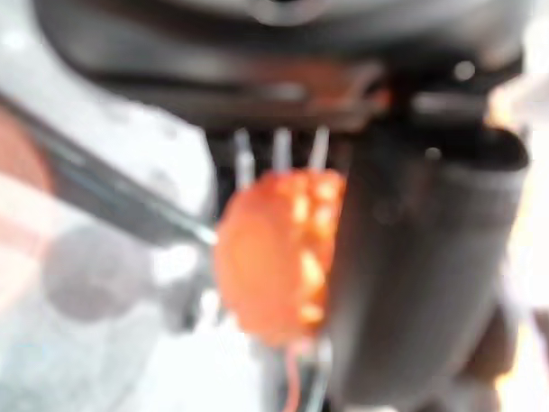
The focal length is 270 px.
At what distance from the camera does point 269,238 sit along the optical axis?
0.12m

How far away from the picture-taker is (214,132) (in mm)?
102

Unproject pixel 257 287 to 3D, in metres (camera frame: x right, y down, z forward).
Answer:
(-0.007, 0.036, 0.120)

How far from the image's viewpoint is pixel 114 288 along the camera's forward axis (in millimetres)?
278

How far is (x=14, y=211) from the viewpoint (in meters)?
0.24

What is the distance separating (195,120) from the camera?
0.259 ft

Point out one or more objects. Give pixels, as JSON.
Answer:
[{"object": "pineapple", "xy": [273, 256]}]

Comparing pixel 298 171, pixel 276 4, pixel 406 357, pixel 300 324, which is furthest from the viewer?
pixel 298 171

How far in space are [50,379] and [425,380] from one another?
0.31 m

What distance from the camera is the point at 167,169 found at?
36.1 centimetres

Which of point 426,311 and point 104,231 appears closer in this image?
point 426,311

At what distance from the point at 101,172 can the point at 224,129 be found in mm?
252

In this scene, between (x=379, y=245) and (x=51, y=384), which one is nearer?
(x=379, y=245)

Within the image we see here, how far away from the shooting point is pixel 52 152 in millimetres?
269

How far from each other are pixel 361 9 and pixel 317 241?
82mm

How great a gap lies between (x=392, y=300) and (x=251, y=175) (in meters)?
0.10

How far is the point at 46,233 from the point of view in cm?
25.2

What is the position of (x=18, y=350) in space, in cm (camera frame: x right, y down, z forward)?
(-21.4, 12.1, 23.1)
